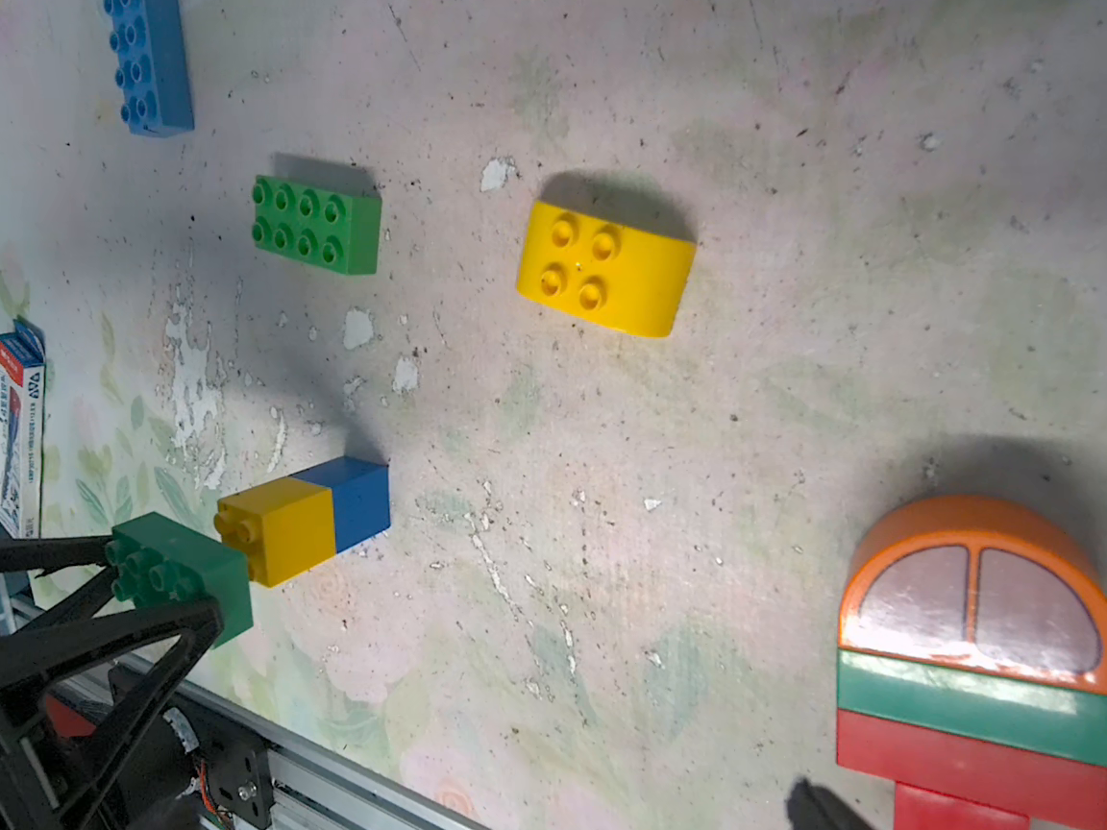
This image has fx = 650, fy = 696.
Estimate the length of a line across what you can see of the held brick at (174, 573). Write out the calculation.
Real span ≈ 6.6 cm
Edges: (110, 541), (252, 613)
Span in pixels = √((252 - 110)² + (613 - 541)²) = 159 px
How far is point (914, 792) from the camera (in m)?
0.190
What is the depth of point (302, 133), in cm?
31.6
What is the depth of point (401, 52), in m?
0.275
